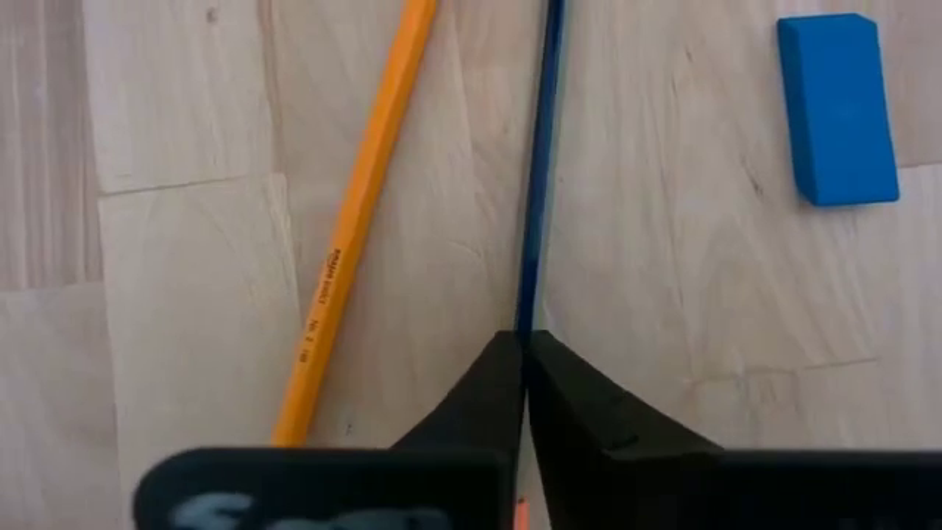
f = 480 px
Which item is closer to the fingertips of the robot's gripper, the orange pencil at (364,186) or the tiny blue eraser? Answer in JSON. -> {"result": "orange pencil"}
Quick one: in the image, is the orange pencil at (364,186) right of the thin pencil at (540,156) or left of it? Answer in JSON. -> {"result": "left"}
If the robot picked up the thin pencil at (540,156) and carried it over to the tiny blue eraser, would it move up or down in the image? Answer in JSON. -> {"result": "up"}
